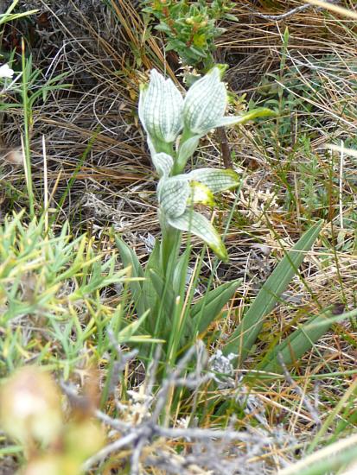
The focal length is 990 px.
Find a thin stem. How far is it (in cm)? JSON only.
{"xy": [27, 135], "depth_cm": 69.9}
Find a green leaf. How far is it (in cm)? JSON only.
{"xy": [270, 295], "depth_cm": 71.2}
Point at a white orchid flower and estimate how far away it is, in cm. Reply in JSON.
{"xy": [211, 106], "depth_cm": 63.5}
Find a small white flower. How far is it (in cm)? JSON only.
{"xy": [161, 109], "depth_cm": 64.5}
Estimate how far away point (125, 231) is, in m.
0.88
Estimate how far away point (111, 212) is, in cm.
90.5
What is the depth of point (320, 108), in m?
0.97
